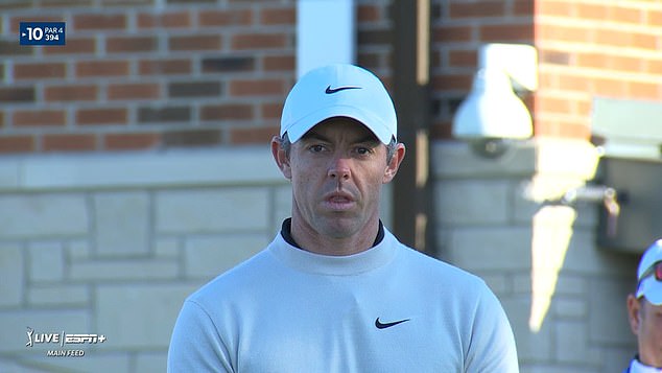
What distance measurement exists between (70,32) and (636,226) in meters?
2.60

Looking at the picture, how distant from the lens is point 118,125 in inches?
506

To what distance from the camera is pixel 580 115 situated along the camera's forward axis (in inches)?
482

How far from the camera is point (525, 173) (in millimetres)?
12031

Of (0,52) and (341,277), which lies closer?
(341,277)

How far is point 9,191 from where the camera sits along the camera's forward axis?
12.9 metres

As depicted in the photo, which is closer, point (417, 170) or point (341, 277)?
point (341, 277)

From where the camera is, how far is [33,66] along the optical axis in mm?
13117

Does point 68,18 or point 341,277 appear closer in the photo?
point 341,277

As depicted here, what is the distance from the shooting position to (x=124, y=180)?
41.7 feet

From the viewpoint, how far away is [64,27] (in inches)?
513

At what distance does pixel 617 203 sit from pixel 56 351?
2438 mm

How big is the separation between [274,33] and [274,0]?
0.48 ft

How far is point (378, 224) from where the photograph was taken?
662cm

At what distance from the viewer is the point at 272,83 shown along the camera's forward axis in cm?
1266

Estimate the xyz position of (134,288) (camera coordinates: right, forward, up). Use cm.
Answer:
(-82, 1265, -43)

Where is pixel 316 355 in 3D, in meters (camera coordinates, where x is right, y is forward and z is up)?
(-0.03, 6.20, -0.35)

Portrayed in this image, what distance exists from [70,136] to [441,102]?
169cm

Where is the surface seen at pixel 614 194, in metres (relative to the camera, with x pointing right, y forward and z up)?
(1.14, 12.23, -0.03)

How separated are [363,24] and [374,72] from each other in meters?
0.21

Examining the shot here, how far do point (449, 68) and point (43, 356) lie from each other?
6.87ft
